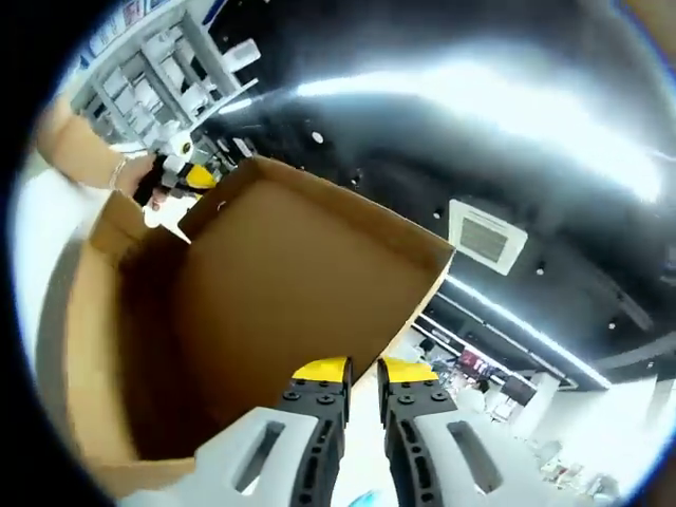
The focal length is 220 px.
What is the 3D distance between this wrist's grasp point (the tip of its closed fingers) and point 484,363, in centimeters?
323.0

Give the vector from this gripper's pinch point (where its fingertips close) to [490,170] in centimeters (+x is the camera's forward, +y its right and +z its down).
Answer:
(159.2, 127.2, -89.3)

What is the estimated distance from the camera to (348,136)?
2.724 meters

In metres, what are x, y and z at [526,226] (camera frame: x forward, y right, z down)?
(1.820, 1.794, -0.335)

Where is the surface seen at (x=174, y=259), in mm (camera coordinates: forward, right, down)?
(229, -248, 1)

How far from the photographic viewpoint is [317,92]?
222.9 centimetres

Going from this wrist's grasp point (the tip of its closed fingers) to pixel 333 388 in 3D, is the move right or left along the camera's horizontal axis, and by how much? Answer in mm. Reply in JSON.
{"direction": "left", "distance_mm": 20}

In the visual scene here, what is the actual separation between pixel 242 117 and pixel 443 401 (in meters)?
5.480

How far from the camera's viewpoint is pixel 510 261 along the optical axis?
2.141 meters

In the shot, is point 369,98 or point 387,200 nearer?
point 369,98

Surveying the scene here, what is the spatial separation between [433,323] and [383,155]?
4.638 m

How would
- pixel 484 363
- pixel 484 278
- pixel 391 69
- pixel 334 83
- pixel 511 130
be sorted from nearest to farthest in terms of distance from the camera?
1. pixel 511 130
2. pixel 391 69
3. pixel 334 83
4. pixel 484 363
5. pixel 484 278

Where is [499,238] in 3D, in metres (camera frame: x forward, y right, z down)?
(2.046, 1.548, -0.219)

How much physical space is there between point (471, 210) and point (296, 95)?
2.834 m

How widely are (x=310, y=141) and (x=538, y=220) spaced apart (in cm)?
346.0

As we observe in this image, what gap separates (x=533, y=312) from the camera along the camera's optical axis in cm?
257.3

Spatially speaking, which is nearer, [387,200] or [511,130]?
[511,130]

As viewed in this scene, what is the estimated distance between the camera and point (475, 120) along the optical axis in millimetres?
1433

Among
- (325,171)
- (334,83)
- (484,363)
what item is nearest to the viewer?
(334,83)

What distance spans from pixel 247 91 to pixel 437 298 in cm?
597.6

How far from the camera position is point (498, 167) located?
5.357 ft

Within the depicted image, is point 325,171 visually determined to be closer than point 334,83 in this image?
No

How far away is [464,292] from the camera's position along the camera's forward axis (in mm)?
3847

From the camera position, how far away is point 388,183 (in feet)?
9.856

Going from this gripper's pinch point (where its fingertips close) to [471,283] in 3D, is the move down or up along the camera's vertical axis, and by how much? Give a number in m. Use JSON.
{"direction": "down", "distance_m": 0.370}

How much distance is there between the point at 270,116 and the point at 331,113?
159.2cm

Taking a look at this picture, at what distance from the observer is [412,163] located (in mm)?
2391
